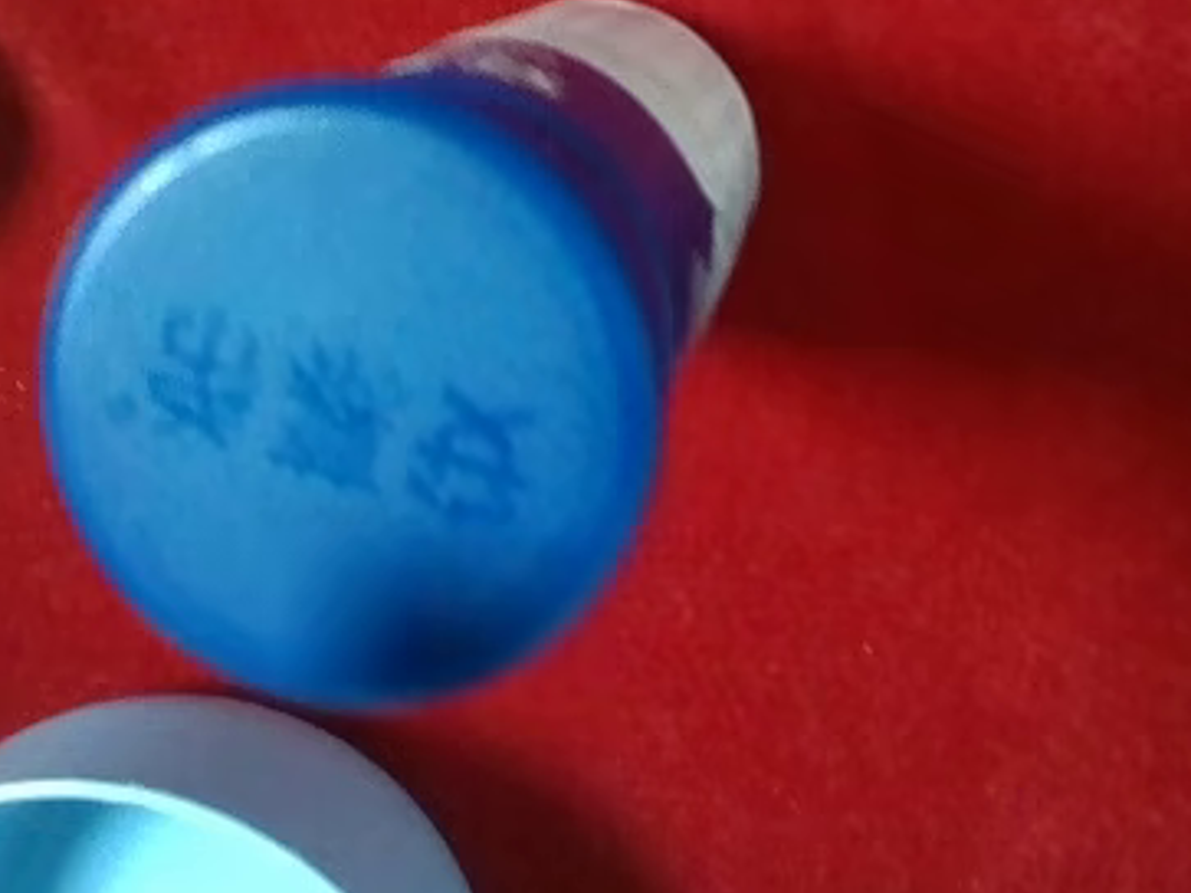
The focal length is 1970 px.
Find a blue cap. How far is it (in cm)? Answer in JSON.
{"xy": [359, 352], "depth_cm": 15.3}
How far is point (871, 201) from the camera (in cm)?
32.0
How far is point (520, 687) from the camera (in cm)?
34.1
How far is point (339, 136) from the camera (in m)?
0.15
